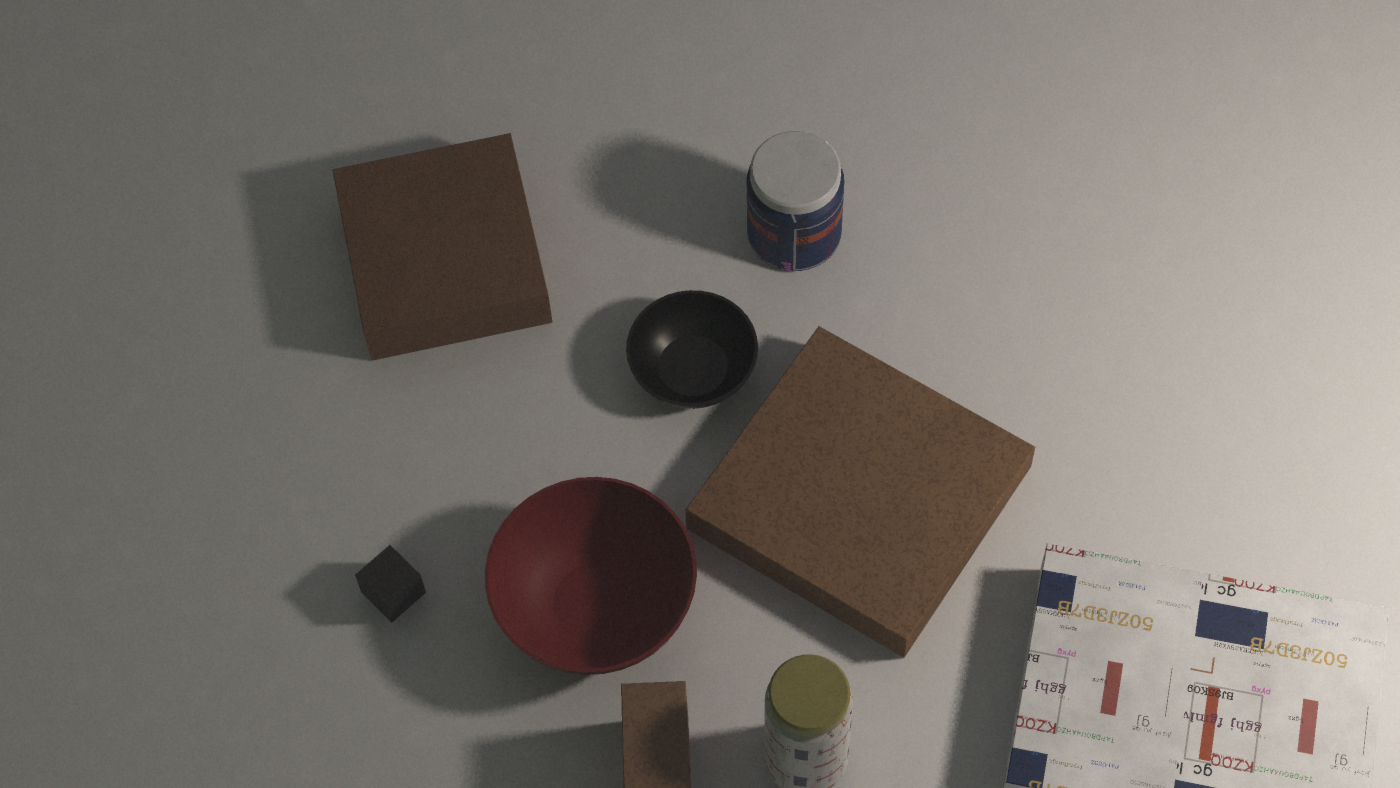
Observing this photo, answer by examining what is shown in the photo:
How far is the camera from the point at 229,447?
83.90 inches

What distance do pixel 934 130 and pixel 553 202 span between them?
0.35 metres

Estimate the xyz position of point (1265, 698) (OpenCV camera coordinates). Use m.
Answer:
(0.440, 0.237, 1.949)

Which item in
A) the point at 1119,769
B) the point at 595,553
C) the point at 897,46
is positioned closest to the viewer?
the point at 1119,769

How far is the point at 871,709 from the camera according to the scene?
200.9 centimetres

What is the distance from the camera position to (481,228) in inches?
85.30

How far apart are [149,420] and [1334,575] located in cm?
100.4

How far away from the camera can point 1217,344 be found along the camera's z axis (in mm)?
2156

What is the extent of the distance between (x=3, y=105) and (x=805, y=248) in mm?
757

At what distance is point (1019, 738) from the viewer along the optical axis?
6.360 ft

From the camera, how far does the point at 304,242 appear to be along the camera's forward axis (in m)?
2.22

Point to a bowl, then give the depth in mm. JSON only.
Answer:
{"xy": [590, 575], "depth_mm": 2064}

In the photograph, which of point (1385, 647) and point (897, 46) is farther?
point (897, 46)

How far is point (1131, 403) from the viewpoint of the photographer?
83.91 inches

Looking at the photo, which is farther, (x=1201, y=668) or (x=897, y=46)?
(x=897, y=46)

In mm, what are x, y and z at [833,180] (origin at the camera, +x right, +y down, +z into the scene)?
(113, -180, 2114)

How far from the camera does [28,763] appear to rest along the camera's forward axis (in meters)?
2.00

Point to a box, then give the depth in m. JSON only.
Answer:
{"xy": [441, 246], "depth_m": 2.159}

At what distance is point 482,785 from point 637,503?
0.26m
